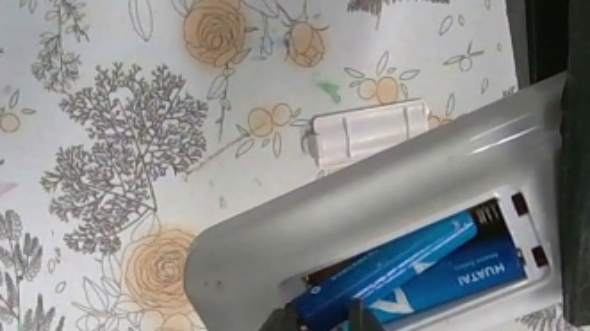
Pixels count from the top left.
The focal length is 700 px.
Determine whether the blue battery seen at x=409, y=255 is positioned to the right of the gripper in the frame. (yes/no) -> Yes.
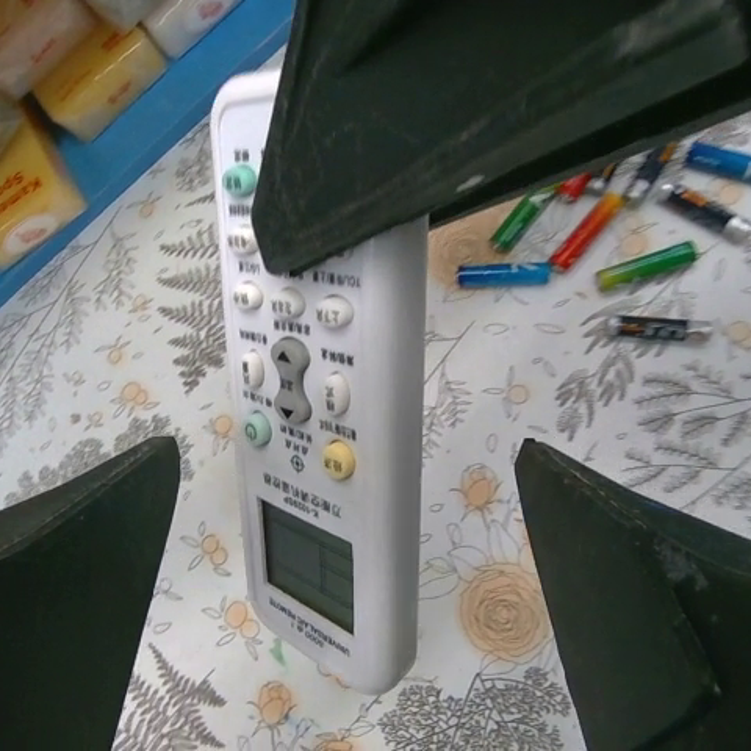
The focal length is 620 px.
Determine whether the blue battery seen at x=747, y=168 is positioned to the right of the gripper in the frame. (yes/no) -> Yes.
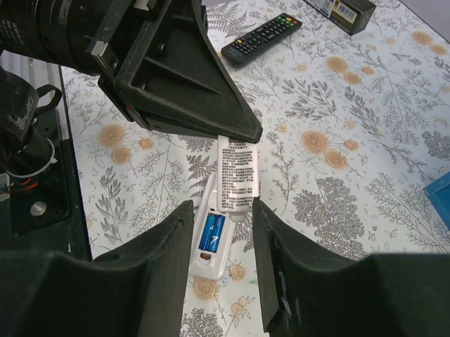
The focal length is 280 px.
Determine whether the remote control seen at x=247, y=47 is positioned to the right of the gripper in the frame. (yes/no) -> Yes.
